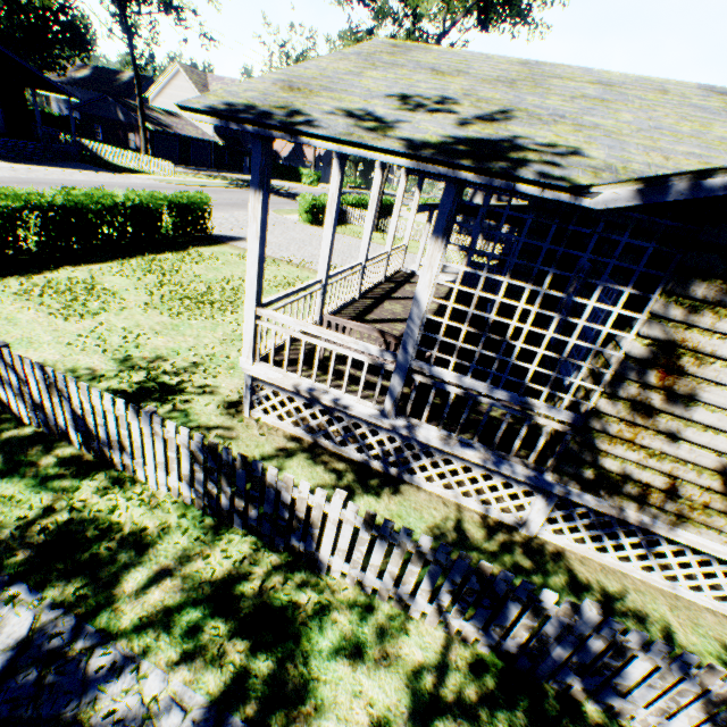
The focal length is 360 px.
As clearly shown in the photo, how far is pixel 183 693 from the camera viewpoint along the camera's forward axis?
125 inches

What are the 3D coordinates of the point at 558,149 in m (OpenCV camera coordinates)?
(2.05, -2.25, 3.83)

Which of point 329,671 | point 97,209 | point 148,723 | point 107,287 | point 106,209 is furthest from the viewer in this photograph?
point 106,209

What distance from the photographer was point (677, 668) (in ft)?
10.2

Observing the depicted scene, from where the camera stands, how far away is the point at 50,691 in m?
3.00

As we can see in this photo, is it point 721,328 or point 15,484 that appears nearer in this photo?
point 721,328

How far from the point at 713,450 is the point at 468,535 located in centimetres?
310

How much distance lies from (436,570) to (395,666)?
1.06 m

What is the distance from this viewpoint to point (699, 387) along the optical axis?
396 centimetres

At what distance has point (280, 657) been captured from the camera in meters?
3.55

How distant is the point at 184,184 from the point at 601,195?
35.4 m

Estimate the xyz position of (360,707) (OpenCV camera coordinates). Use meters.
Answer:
(-0.03, 3.16, 3.34)

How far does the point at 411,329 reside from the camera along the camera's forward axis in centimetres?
484

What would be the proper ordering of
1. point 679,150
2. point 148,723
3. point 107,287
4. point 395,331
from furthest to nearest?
point 107,287 > point 395,331 > point 679,150 > point 148,723

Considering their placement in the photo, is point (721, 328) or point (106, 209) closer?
point (721, 328)

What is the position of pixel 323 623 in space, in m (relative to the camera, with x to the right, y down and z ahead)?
(-0.43, 2.77, 3.88)

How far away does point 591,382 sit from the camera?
479cm

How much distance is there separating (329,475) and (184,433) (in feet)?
7.78

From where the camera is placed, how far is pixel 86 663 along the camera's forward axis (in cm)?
322

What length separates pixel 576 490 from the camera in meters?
4.90

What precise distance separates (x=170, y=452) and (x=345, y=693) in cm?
313

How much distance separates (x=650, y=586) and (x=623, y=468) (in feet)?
6.61

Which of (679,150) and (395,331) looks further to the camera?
(395,331)
